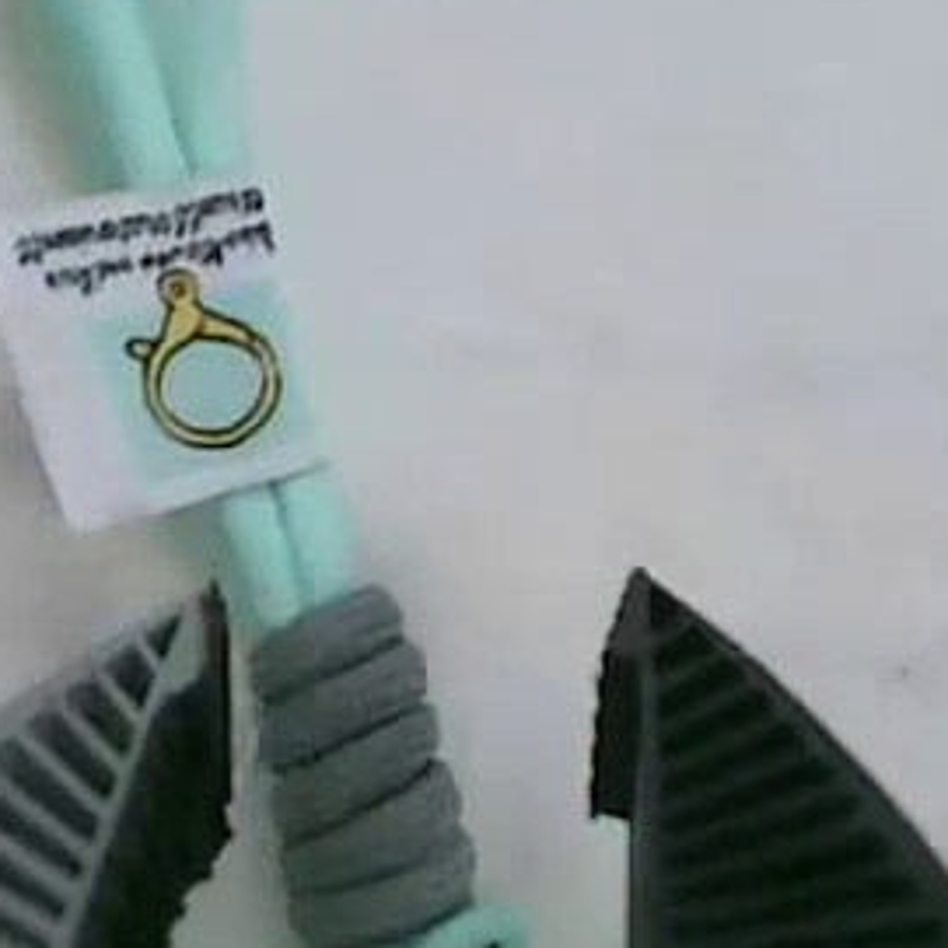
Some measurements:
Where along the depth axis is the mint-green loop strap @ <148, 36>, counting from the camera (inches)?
approx. 6.1 in
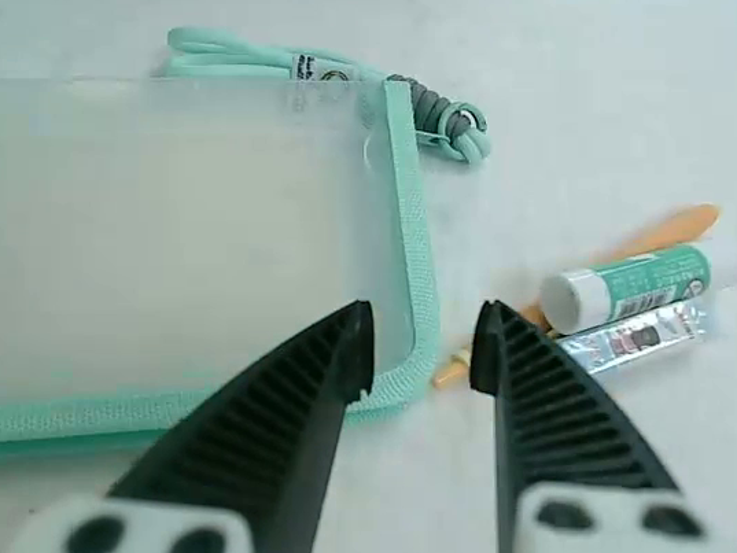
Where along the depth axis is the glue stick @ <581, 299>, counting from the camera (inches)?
approx. 7.8 in
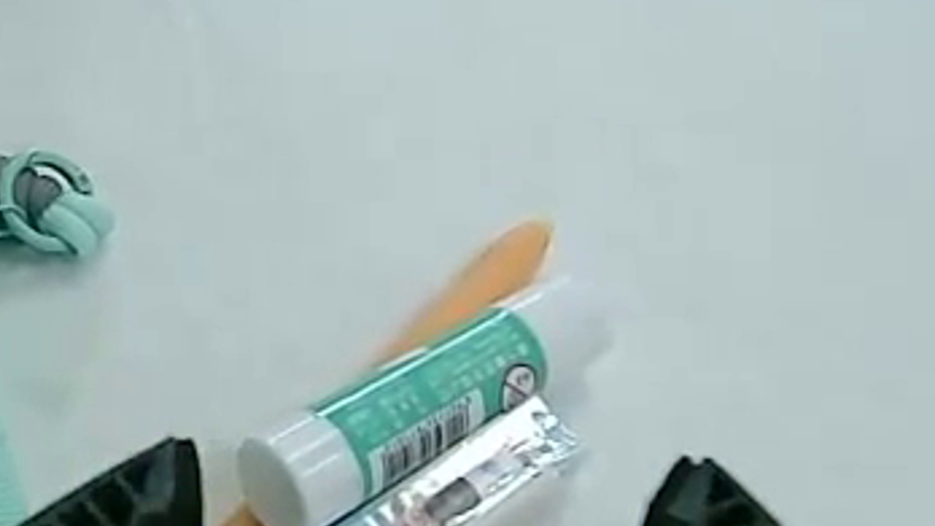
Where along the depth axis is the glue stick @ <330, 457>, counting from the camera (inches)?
approx. 8.0 in
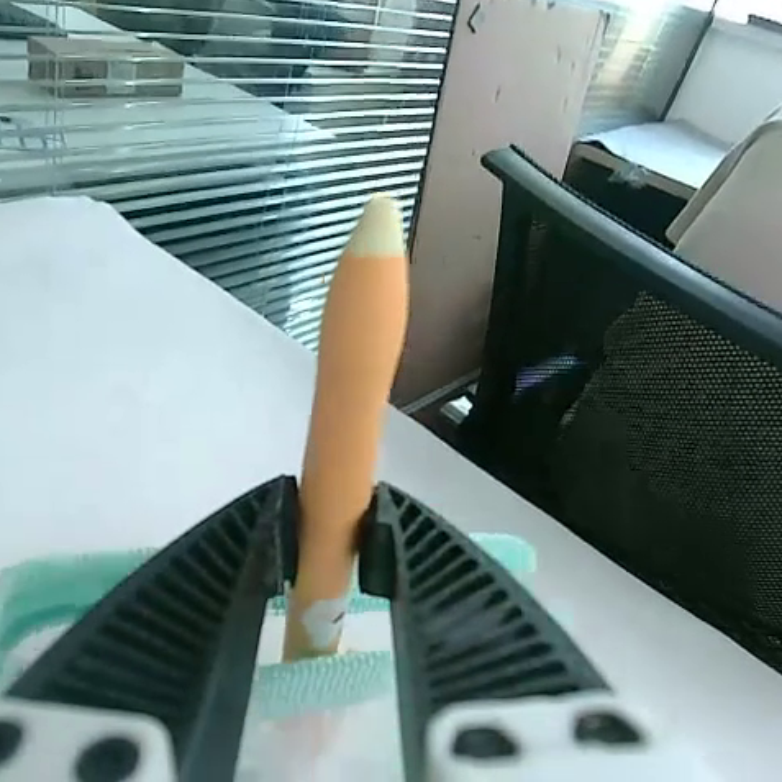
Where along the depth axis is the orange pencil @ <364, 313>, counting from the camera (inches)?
approx. 4.7 in
